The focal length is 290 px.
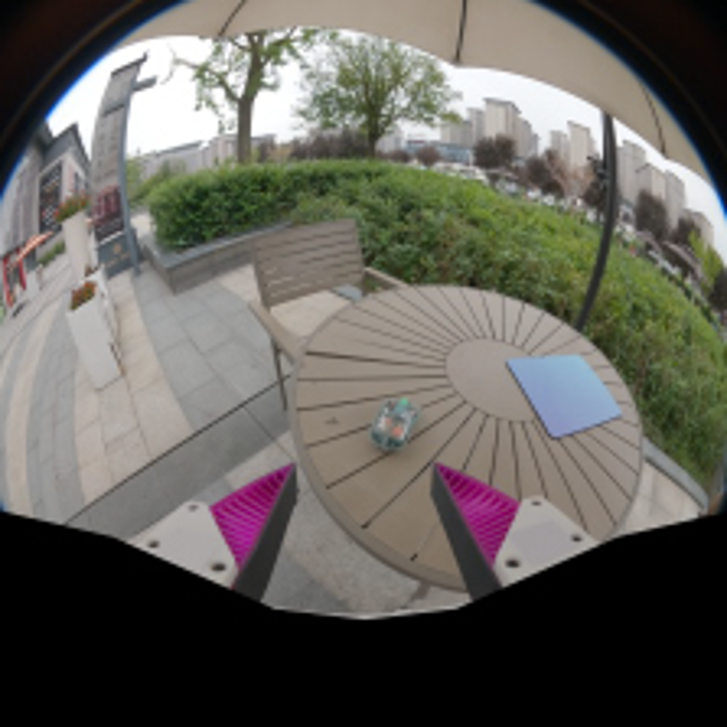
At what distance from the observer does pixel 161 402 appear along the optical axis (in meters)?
1.406

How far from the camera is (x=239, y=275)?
2.774 meters

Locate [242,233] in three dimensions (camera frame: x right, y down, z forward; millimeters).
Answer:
(-1444, -1554, 2935)

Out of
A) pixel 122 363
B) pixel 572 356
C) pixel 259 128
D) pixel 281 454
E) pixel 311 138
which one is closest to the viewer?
pixel 572 356

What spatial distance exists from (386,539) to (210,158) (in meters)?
6.163

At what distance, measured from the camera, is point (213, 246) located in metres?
2.620

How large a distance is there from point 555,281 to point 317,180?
325.4cm

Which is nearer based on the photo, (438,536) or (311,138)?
(438,536)

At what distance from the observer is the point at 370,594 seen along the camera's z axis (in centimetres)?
81.5

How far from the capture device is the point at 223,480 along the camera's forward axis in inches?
43.91

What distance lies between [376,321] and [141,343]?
221.7cm

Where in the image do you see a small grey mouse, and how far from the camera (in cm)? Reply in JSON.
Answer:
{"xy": [396, 422], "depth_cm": 40.8}

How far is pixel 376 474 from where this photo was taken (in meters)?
0.363

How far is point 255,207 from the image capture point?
9.424 feet

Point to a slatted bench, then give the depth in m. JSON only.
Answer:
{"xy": [304, 268], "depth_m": 1.088}

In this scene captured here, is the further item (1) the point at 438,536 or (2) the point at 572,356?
(2) the point at 572,356

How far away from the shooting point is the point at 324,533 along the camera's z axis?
1013mm

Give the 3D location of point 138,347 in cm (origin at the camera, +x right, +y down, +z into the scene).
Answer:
(-185.4, -12.9, 179.2)

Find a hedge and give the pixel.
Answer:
(458, 220)
